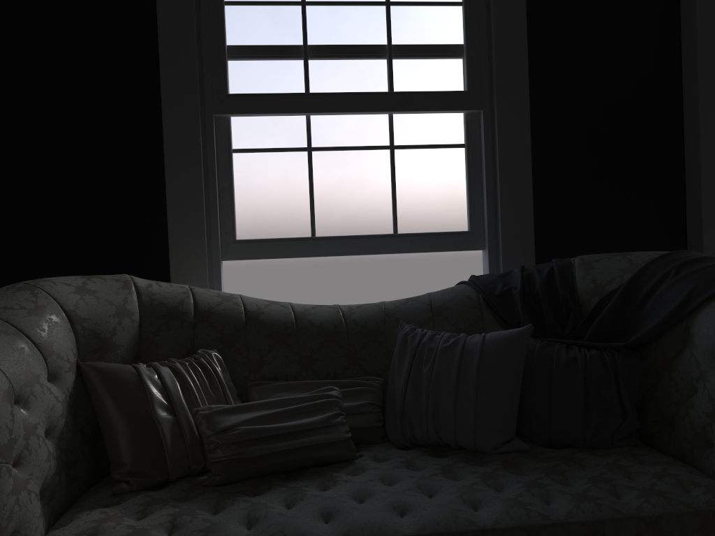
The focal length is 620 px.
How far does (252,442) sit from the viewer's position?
6.56ft

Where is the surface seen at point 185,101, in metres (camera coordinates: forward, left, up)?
(3.00, 0.83, 0.87)

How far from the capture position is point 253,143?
314cm

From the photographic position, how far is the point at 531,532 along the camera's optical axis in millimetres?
1646

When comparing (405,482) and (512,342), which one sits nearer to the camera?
(405,482)

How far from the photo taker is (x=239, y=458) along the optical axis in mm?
1967

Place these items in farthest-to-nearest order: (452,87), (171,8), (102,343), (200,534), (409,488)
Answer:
(452,87) → (171,8) → (102,343) → (409,488) → (200,534)

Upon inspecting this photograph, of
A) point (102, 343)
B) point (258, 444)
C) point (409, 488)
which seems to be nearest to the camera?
point (409, 488)

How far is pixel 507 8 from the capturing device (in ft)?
10.4

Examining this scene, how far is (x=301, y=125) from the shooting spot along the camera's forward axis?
10.4ft

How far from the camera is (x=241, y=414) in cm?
207

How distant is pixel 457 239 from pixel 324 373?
3.75 feet

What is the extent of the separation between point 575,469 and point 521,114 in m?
1.89

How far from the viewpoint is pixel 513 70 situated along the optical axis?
3.17m

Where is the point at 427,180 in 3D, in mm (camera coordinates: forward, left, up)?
(3244, -368, 524)

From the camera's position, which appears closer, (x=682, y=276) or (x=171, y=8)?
(x=682, y=276)

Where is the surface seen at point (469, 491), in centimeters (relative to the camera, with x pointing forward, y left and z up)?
(182, -33, -62)

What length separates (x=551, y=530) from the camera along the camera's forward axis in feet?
5.42

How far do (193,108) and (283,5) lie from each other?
2.27 feet

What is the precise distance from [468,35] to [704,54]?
4.17ft

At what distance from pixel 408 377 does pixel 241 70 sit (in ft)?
5.77

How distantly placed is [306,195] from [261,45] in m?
0.78

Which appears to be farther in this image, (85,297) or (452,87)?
(452,87)
